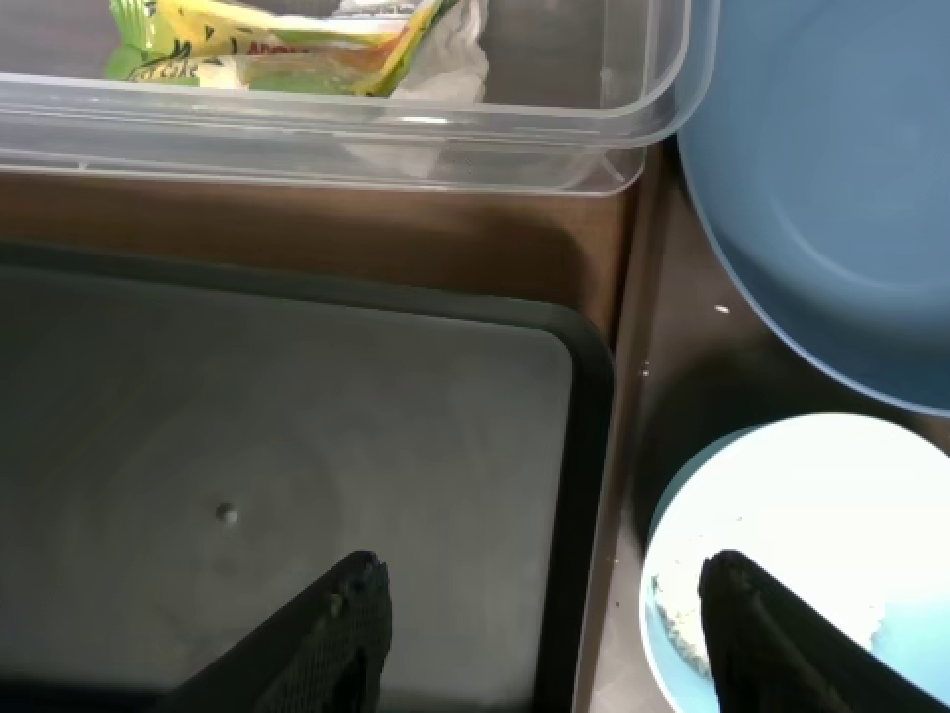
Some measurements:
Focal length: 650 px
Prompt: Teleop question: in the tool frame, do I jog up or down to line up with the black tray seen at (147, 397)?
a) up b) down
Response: b

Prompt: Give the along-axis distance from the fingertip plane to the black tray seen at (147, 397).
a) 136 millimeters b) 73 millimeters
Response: a

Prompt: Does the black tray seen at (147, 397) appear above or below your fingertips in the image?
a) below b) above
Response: b

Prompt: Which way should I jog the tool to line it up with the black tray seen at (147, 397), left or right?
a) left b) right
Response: a

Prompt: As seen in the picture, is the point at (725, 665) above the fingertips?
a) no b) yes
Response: a

